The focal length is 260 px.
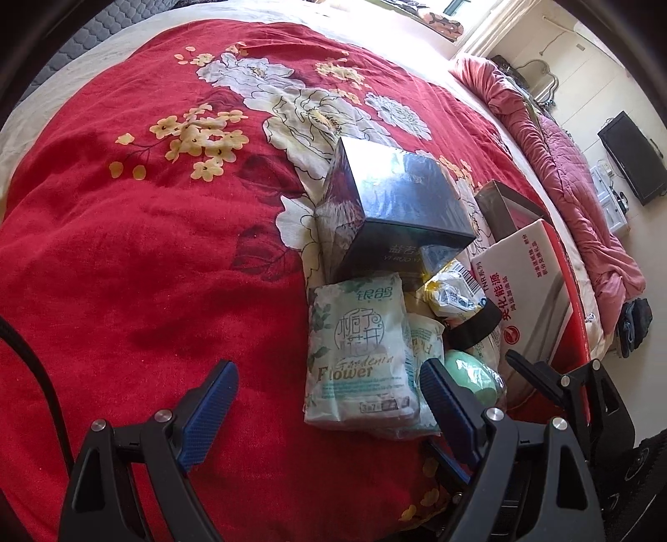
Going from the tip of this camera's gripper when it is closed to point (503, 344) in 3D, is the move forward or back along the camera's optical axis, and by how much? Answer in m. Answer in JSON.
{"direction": "forward", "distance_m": 0.049}

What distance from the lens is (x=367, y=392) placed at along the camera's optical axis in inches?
4.01

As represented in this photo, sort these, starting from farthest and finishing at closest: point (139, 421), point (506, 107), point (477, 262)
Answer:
point (506, 107), point (477, 262), point (139, 421)

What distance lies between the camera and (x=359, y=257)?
5.29 inches

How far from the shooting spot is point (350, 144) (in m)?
0.134

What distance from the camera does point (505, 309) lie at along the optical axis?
0.180 m

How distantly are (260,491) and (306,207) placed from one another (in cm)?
18.8

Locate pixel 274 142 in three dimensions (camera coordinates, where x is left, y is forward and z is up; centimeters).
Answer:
(4.6, 18.2, 12.3)

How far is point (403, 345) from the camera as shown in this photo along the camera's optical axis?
4.56 inches

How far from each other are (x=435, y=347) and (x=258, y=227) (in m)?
0.135

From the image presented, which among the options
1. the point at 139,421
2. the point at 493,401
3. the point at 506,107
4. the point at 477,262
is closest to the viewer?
the point at 139,421

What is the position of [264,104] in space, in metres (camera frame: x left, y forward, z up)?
(0.067, 0.202, 0.189)

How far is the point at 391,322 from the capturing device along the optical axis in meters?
0.117

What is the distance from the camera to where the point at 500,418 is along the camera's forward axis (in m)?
0.064

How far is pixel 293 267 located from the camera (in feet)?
0.508

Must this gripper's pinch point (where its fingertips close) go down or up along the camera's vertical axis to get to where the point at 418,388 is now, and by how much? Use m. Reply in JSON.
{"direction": "down", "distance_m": 0.018}

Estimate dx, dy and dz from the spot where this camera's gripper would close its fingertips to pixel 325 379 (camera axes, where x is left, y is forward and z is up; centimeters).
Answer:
(0.2, -2.0, -0.5)

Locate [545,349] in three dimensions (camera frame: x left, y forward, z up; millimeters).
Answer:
(-167, 143, -45)

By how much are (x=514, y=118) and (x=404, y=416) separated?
1.096 meters

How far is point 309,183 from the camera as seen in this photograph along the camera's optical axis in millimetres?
190

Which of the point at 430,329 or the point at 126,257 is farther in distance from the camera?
the point at 430,329

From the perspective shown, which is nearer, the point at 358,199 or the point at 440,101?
the point at 358,199

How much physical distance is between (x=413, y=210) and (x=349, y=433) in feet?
0.409

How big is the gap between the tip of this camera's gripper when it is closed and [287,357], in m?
0.024

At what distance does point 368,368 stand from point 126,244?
5.70 inches

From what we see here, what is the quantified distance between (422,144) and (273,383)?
312 mm
